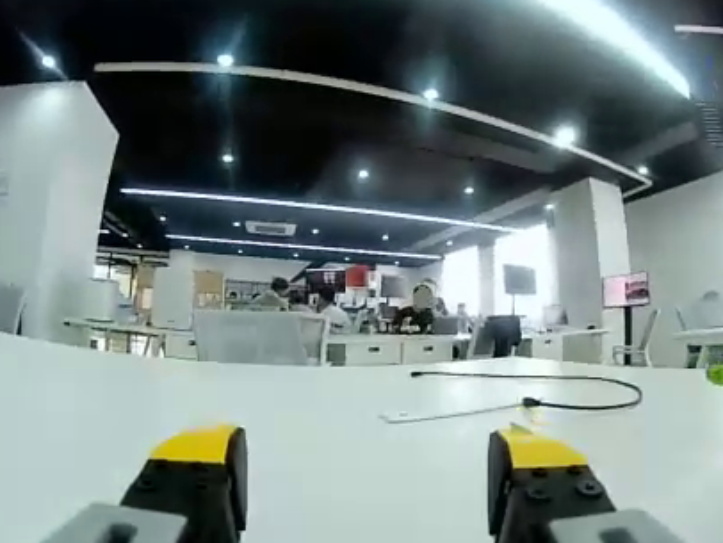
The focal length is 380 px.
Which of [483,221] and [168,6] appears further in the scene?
[483,221]

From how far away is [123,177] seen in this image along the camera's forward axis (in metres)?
4.685

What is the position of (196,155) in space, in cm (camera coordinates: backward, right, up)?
(-421.4, -205.2, 141.8)

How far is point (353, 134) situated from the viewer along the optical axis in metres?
3.823

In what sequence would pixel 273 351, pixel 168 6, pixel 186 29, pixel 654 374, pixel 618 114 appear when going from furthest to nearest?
pixel 618 114 > pixel 186 29 > pixel 168 6 > pixel 273 351 > pixel 654 374

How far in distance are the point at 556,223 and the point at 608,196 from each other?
31.44 inches

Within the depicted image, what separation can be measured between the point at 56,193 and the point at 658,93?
5054 millimetres

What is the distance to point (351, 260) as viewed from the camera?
20.735 ft

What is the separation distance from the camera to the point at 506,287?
4.010 m

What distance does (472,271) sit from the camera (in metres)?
6.427

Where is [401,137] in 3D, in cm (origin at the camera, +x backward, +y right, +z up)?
(-377.1, 42.3, 139.6)

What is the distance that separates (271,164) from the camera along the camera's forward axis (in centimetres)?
448.8

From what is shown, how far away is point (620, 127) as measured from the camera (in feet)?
10.036

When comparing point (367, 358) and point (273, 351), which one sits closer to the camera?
point (273, 351)

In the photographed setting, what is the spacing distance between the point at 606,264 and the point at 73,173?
5.327 m

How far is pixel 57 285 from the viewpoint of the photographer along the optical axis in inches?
82.20

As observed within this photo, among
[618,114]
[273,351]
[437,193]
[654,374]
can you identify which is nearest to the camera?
[654,374]

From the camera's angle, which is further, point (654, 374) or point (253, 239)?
point (253, 239)

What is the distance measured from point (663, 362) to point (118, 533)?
5777 millimetres

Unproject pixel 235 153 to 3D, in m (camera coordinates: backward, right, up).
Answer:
(-4.211, -1.516, 1.402)

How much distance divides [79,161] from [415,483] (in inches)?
124.56

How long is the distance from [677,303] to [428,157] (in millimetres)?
3986

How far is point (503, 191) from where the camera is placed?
514.4 cm
